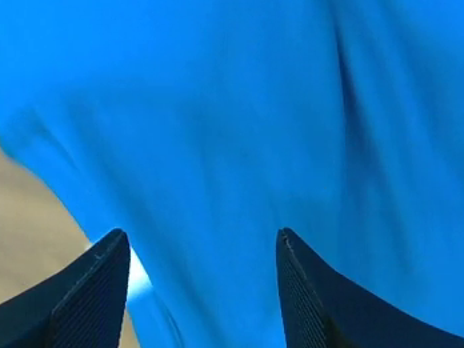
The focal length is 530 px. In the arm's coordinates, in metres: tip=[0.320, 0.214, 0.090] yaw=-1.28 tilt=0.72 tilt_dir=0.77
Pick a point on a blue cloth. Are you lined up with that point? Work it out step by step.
Blue cloth: pixel (372, 51)
Going straight down, the gripper lands at: (278, 174)
Error right in the picture ≈ 0.036 m
Error up in the picture ≈ 0.050 m
Picture right, in the arm's axes = (cos(yaw), sin(yaw)) = (cos(-1.28), sin(-1.28)) = (0.287, -0.958)
Picture up, in the arm's axes = (-sin(yaw), cos(yaw)) = (0.958, 0.287)
Move = error right · picture right + error up · picture up = 0.036 · (0.287, -0.958) + 0.050 · (0.958, 0.287) = (0.058, -0.020) m
New position = tip + move = (0.320, 0.214) + (0.058, -0.020) = (0.378, 0.194) m
Length of the move = √(0.058² + (-0.020)²) = 0.061 m
Lined up (within 0.02 m)? 0.061 ≥ 0.02, so no
